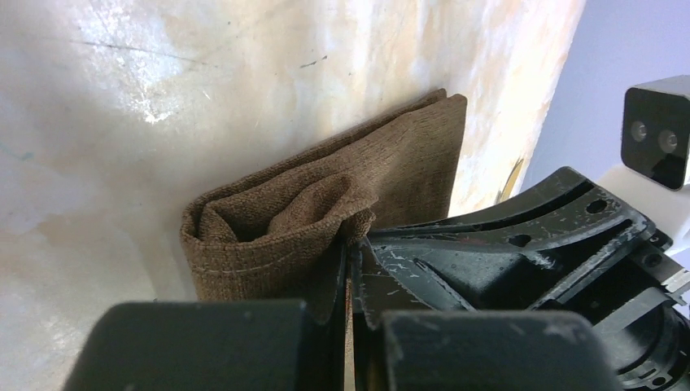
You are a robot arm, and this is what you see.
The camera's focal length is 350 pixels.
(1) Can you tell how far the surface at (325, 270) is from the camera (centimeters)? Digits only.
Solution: 10.2
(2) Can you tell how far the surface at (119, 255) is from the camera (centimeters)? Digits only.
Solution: 9.6
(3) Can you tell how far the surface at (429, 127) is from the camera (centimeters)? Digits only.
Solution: 17.8
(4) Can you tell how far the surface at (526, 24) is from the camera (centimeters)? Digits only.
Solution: 25.1
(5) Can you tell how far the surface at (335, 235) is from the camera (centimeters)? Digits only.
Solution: 13.4
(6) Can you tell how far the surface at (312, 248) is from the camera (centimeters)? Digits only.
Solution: 11.6
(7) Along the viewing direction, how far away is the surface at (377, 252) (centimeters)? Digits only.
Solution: 16.6
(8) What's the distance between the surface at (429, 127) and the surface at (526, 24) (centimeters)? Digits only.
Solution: 14.4
